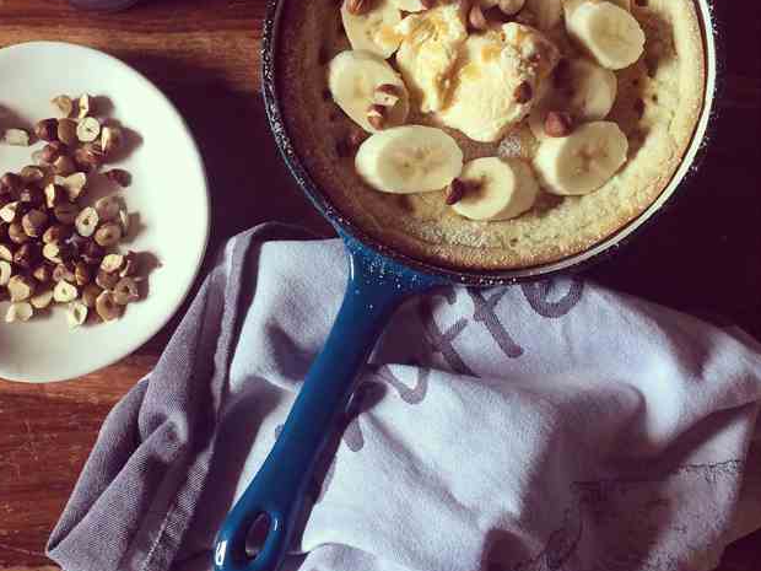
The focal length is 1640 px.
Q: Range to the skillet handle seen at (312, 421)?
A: About 76.1 centimetres.
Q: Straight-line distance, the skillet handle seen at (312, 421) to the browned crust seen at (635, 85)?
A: About 21.8 centimetres.
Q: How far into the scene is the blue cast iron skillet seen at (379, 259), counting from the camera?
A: About 75.6 centimetres.
